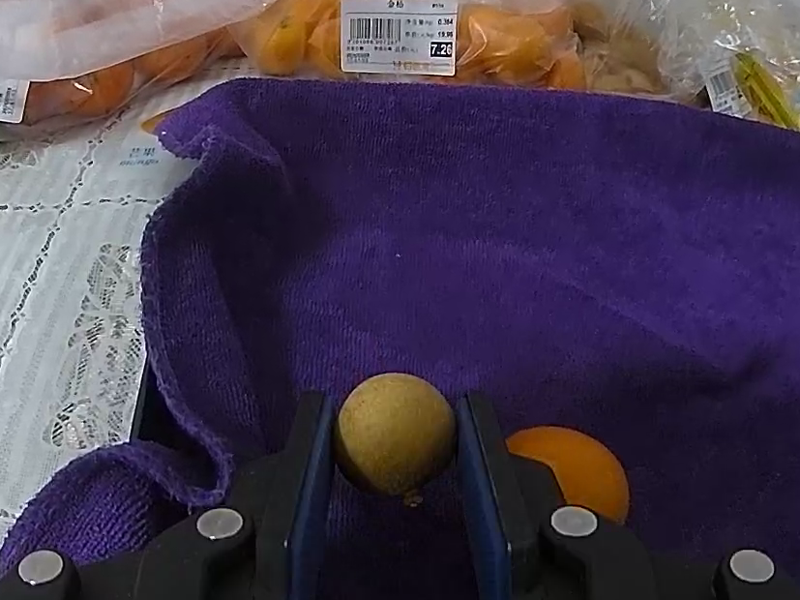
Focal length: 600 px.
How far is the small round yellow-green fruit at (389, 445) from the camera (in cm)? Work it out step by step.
Actual size ≈ 2.4 cm
Edge pixels: (368, 490), (423, 379)
Apparent size = sqrt((423 - 368)^2 + (490 - 379)^2) = 124 px
Depth = focal length * actual size / apparent size = 600 * 2.4 / 124 = 11.6 cm
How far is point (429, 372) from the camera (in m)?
0.161
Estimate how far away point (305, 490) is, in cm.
8.6
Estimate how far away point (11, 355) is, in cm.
15.3
